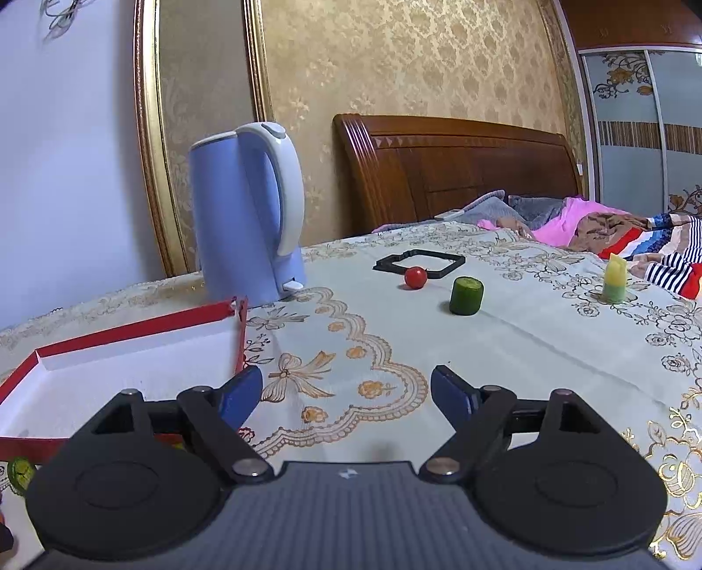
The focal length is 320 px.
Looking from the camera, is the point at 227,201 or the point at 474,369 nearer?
the point at 474,369

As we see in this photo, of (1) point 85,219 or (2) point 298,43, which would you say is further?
(2) point 298,43

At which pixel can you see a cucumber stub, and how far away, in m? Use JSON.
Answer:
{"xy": [466, 296], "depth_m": 0.310}

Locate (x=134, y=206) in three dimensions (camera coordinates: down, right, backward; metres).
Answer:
(-0.263, -0.647, -0.827)

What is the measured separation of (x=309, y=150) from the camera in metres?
1.018

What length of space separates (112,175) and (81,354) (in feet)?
2.445

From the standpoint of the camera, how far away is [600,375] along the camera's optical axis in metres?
0.185

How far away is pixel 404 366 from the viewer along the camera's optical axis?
0.825 ft

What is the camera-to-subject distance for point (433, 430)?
18.4cm

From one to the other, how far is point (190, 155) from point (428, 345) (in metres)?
0.374

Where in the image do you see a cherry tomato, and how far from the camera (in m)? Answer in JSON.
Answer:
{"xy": [415, 277], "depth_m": 0.391}

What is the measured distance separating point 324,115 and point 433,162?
1.472 ft

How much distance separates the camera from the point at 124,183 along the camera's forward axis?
0.793 metres

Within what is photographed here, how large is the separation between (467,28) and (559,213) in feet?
3.593

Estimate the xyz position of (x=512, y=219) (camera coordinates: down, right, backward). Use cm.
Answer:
(-21.3, 47.8, -85.0)

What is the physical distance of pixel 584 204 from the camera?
4.081ft

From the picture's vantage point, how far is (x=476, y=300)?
1.016 ft

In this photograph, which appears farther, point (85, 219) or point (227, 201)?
point (85, 219)

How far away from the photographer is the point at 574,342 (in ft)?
0.764

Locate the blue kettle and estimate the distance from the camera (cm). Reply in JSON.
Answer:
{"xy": [247, 215], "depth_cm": 38.4}
